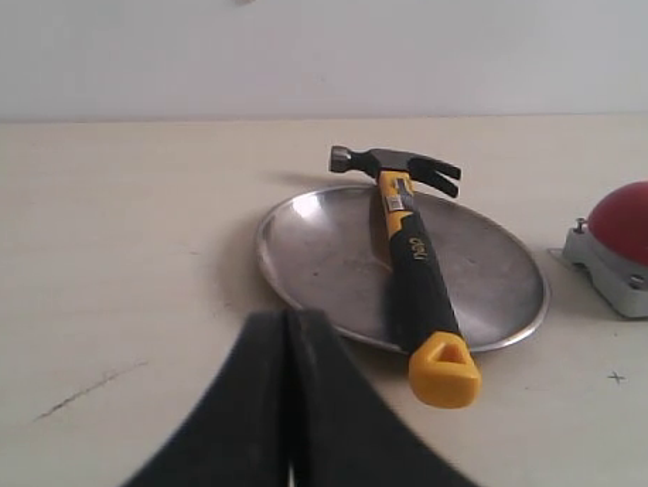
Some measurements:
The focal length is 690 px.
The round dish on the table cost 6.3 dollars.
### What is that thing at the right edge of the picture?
A red dome-shaped button

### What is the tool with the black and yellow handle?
A claw hammer

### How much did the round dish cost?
The round dish cost 6.3 dollars.

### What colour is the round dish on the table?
Silver grey

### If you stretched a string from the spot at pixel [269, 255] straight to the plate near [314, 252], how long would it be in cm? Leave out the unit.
4.0

